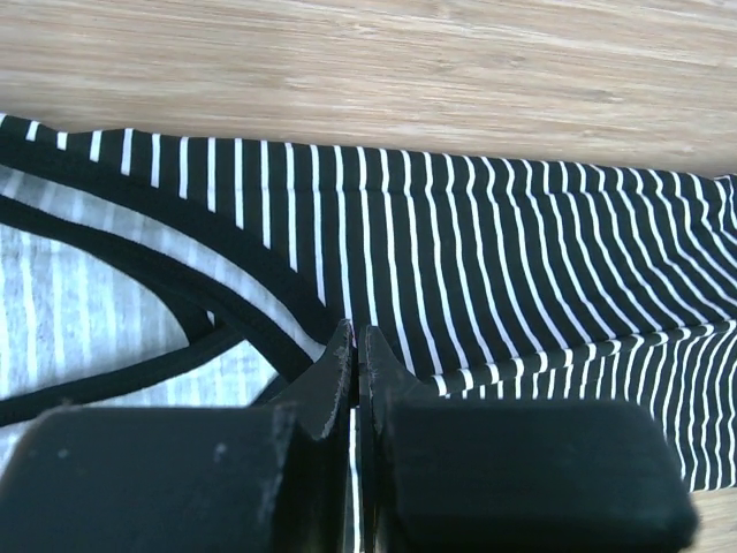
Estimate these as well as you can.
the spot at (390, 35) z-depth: 18.6 centimeters.
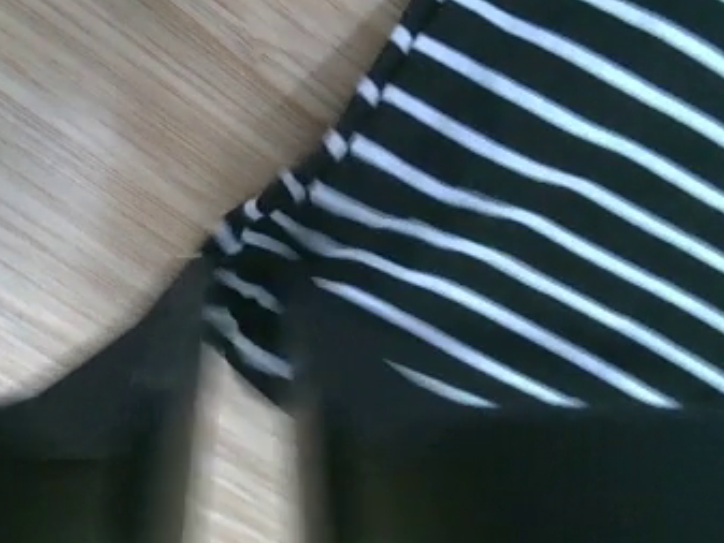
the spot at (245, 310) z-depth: 15.5 centimeters.
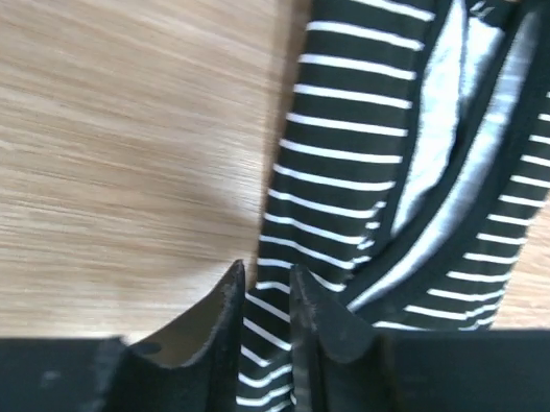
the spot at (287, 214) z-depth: 15.5 centimeters.
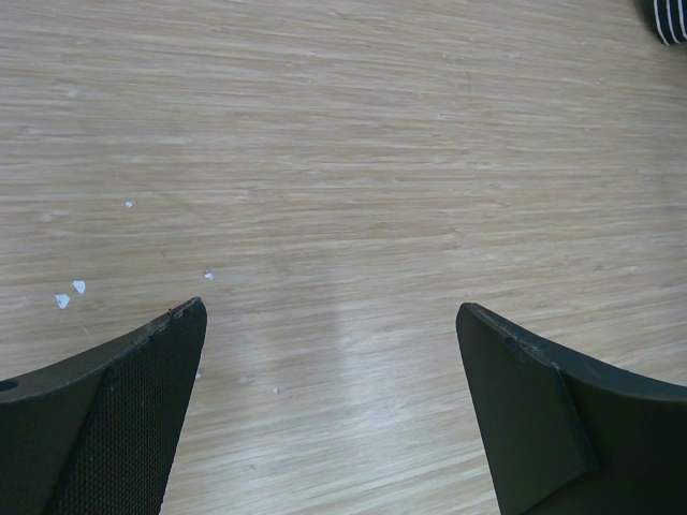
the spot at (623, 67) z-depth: 41.2 centimeters.
